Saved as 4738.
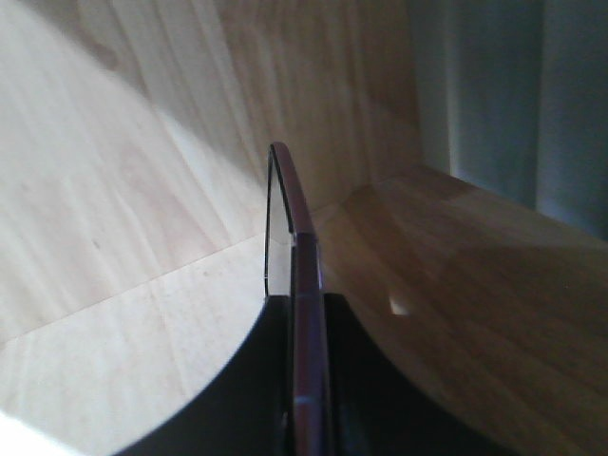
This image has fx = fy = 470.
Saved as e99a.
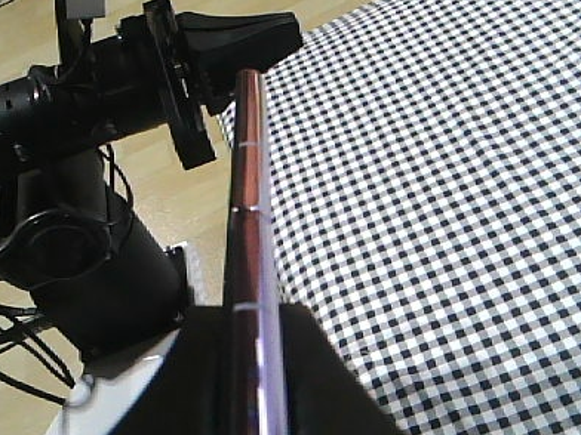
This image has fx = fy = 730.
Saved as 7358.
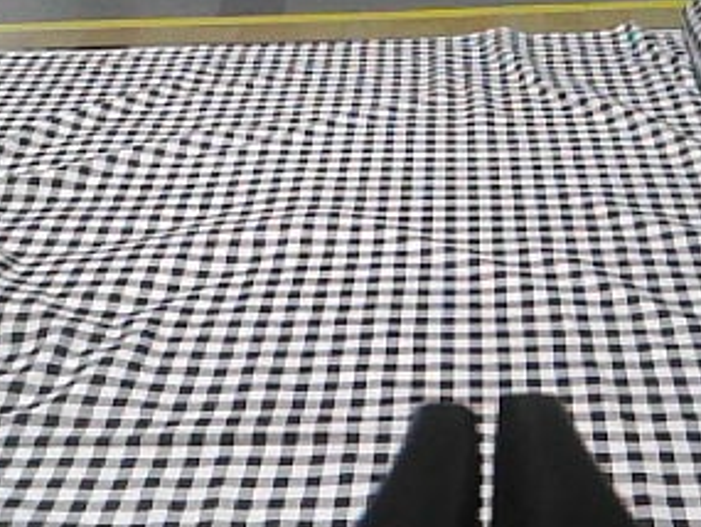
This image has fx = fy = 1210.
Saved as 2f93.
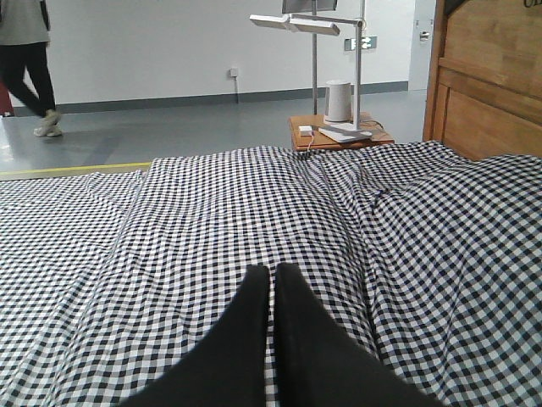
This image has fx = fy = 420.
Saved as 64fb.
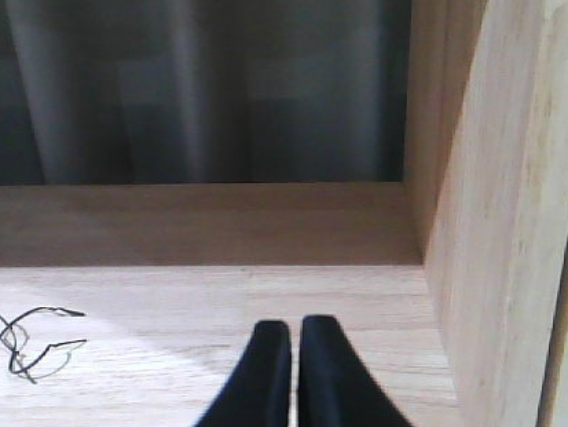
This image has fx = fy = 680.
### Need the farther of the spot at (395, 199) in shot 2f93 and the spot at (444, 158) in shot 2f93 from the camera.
The spot at (444, 158) in shot 2f93 is more distant.

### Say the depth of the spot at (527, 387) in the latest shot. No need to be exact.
Somewhere near 10 inches.

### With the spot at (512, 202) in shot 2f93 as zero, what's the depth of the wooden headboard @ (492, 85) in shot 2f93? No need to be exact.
15 inches, approximately.

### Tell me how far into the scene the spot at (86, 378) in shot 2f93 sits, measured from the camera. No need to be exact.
Estimated at 22 inches.

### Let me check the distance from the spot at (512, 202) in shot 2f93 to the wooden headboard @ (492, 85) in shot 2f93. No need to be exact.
Straight line: 20 inches.

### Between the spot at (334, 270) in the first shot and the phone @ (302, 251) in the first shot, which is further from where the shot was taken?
That's the spot at (334, 270) in the first shot.

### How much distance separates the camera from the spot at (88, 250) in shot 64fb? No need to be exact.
18 inches.

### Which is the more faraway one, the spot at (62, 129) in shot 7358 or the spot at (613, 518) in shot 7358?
It would be the spot at (62, 129) in shot 7358.

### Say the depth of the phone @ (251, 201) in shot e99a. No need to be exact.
Roughly 5 inches.

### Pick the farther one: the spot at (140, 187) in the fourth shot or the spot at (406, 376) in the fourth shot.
It would be the spot at (140, 187) in the fourth shot.

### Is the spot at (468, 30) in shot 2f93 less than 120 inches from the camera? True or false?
True.

